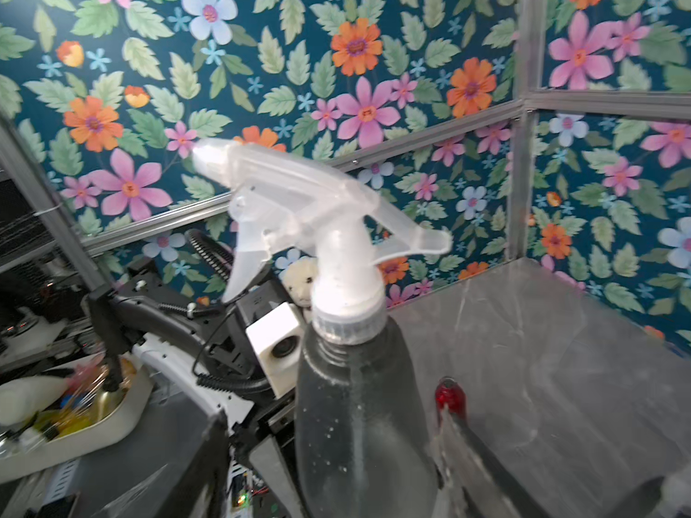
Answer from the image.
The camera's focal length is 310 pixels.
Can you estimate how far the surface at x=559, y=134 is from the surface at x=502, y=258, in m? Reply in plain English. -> 0.356 m
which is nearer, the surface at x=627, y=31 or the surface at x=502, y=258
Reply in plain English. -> The closer one is the surface at x=627, y=31.
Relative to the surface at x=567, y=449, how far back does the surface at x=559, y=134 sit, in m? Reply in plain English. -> Just about 0.202 m.
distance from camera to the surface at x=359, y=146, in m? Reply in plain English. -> 0.686 m or so.
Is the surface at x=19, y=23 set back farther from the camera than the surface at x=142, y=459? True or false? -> false
